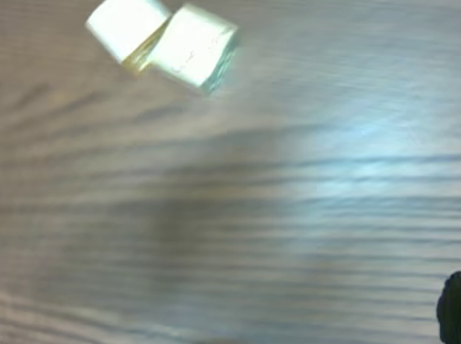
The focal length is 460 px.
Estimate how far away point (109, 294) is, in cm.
24.3
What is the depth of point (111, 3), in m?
0.229
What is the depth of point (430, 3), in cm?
24.1
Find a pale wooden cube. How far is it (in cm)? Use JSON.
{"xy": [129, 18], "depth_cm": 22.7}
